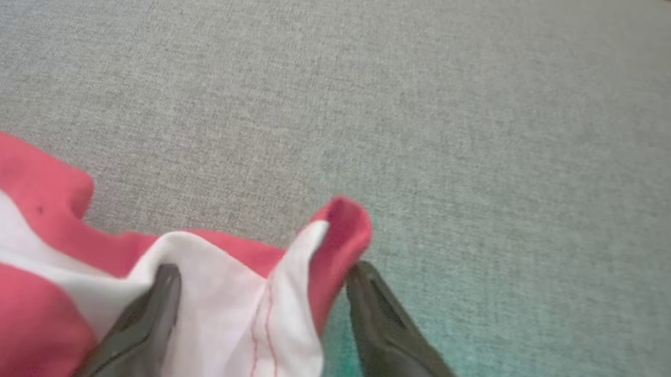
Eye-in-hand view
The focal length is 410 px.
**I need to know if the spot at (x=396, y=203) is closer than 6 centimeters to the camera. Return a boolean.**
False

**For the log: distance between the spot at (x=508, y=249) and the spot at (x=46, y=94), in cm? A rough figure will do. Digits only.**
17

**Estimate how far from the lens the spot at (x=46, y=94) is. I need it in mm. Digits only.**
140

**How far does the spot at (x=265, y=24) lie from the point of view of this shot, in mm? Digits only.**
187

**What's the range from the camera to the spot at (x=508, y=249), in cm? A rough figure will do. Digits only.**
13

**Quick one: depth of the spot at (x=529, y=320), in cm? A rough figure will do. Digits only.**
12

